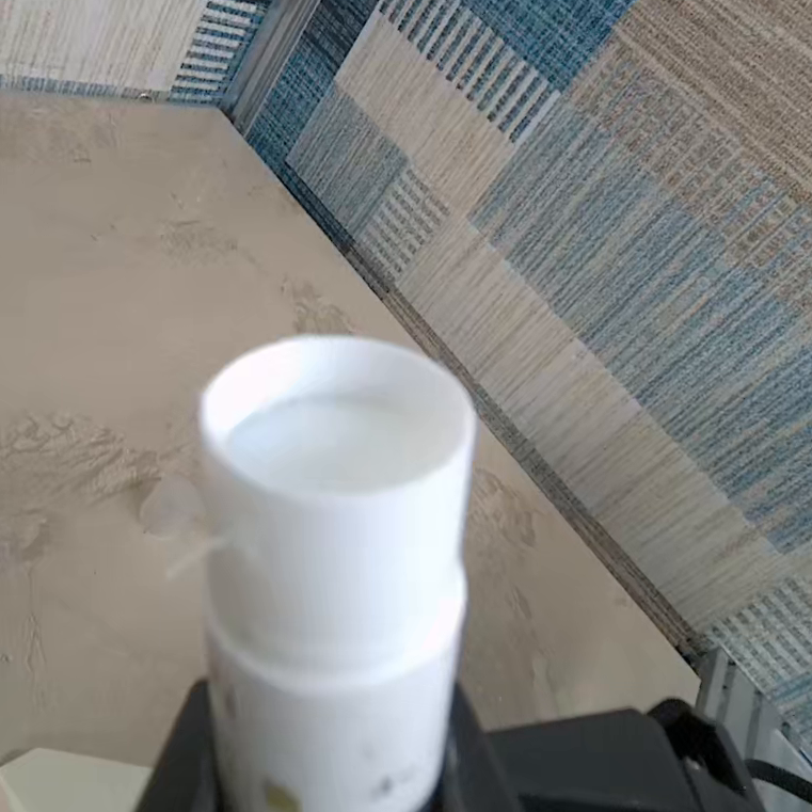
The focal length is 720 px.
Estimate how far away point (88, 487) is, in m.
0.40
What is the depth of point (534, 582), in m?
0.57
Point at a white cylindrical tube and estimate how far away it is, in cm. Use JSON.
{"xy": [352, 607], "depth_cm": 5.8}
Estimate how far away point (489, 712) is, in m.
0.46
